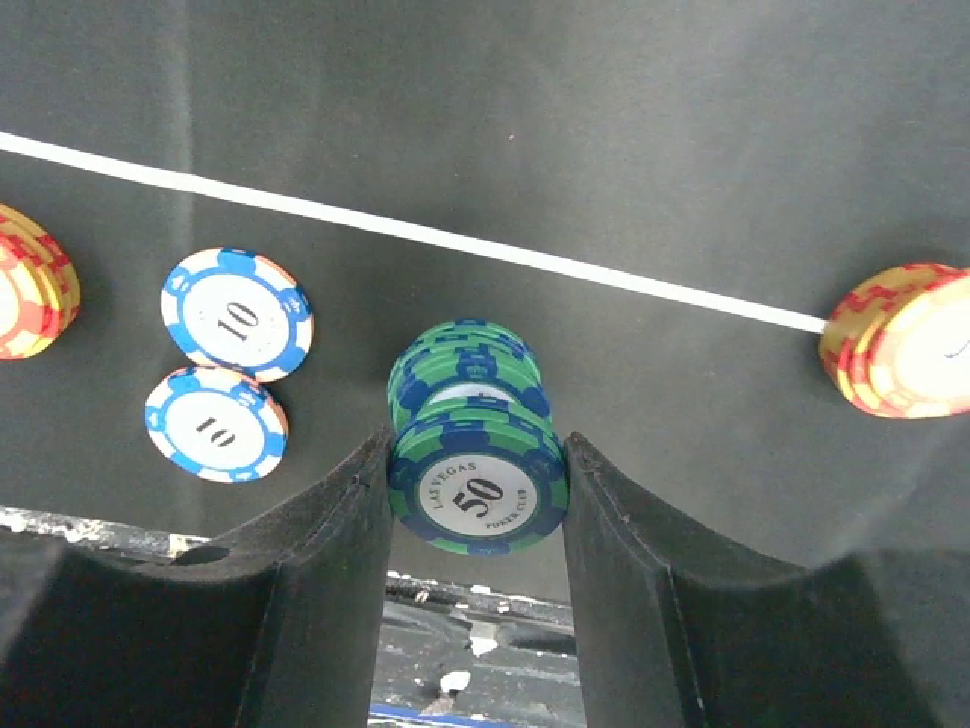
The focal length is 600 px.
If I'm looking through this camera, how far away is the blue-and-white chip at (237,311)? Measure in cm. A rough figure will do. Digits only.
16

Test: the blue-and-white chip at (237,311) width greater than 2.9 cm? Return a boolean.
True

